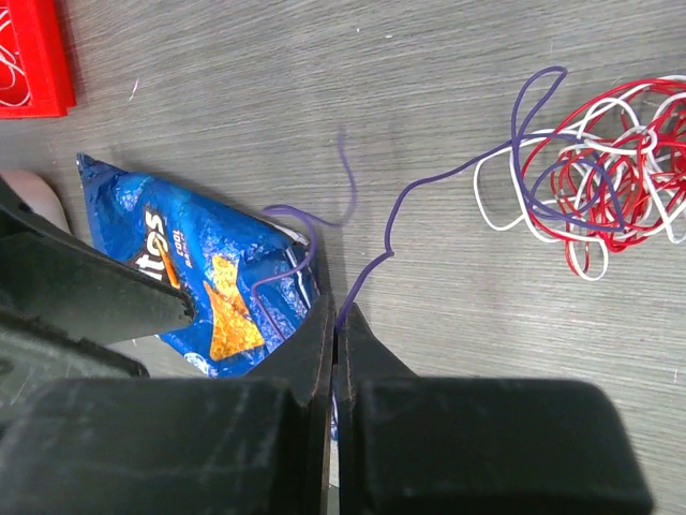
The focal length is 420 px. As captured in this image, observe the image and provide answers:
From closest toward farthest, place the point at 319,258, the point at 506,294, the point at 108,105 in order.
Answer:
the point at 506,294 → the point at 319,258 → the point at 108,105

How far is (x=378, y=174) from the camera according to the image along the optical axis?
0.914ft

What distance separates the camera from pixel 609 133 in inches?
8.16

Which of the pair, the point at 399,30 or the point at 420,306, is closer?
the point at 399,30

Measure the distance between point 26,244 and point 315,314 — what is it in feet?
0.42

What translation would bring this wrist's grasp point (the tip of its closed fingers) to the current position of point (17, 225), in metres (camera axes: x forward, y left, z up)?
(0.016, 0.127, 0.030)

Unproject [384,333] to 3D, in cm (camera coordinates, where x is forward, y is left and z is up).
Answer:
(31.4, -3.0, -5.7)

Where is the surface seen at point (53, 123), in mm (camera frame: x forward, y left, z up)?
(466, 327, 149)

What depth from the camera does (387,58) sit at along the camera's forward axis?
9.98 inches

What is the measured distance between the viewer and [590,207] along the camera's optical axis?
21.5cm

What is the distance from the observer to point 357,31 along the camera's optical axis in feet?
0.85

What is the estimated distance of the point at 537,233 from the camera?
23.2cm

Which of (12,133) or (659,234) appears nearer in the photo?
(659,234)

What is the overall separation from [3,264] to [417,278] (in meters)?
0.22

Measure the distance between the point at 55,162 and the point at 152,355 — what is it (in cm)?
25.4

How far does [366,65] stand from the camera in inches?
10.30

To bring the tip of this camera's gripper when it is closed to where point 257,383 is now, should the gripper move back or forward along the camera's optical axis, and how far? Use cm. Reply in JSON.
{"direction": "back", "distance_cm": 11.4}

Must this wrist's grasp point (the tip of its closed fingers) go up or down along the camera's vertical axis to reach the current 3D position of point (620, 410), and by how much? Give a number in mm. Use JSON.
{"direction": "down", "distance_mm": 71}

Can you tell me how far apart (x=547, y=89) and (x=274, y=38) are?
182mm

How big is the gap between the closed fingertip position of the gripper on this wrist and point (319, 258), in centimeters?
17.6

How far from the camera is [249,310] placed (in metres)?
0.33

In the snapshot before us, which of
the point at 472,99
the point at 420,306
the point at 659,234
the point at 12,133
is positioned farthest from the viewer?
the point at 12,133

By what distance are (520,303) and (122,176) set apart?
1.176 ft

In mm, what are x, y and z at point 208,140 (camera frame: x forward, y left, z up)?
(349, 114, 98)

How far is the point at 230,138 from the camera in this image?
1.102 ft

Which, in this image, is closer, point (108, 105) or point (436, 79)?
point (436, 79)

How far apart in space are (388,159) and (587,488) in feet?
0.84
